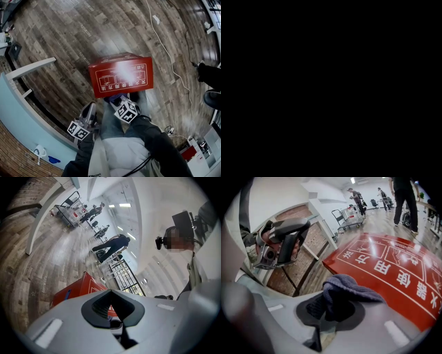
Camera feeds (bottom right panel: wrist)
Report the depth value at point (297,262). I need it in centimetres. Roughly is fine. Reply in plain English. Point (297,262) lies at roughly 100 cm from the camera.
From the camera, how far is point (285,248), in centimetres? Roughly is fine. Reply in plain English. Looking through the camera, point (285,248) is about 10 cm away.
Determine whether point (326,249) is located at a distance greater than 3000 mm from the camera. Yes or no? no
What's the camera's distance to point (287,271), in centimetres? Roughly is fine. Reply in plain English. Measured from the camera, point (287,271) is 86 cm away.
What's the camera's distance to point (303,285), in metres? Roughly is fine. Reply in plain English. The camera is separated from point (303,285) by 1.06 m.
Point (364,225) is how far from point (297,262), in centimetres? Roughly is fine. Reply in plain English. Straight-line distance, point (297,262) to point (364,225): 223 cm.
